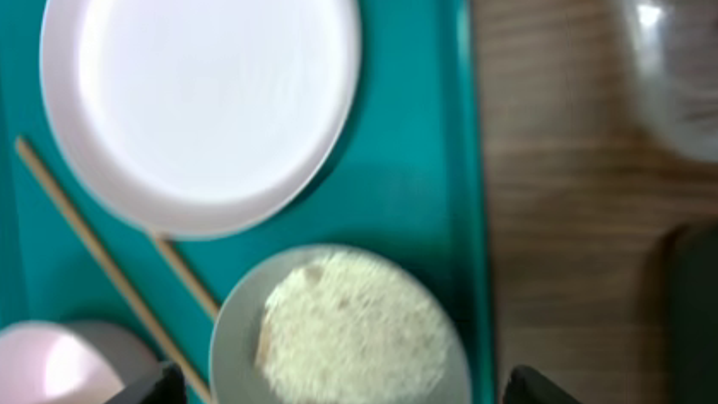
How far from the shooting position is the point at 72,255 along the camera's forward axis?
1.108ft

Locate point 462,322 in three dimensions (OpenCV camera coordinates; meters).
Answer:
(0.050, 0.059, 0.274)

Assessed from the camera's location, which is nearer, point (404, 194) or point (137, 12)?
point (404, 194)

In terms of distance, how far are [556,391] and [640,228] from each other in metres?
0.20

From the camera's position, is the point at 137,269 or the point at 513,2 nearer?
the point at 513,2

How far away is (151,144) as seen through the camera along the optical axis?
0.31m

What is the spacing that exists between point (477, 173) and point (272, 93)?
0.364 feet

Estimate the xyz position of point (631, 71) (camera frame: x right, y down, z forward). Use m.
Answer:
(0.120, -0.058, 0.247)

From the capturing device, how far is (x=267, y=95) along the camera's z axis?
285 millimetres

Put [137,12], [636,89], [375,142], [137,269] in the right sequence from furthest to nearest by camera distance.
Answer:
1. [137,269]
2. [137,12]
3. [375,142]
4. [636,89]

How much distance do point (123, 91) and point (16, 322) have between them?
0.555 feet

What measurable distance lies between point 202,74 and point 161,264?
11.2 centimetres

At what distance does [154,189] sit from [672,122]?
25.9 cm

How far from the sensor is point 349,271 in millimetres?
266

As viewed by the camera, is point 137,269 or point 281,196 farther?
point 137,269

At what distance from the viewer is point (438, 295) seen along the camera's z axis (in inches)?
10.91

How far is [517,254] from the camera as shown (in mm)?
268

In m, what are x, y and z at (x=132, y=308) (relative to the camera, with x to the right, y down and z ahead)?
(-0.136, 0.064, 0.328)

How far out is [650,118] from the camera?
0.809 ft

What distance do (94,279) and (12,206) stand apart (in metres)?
0.07

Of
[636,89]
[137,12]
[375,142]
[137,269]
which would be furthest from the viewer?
[137,269]

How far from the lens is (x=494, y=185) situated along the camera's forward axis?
268 millimetres

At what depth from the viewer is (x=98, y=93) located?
1.023ft
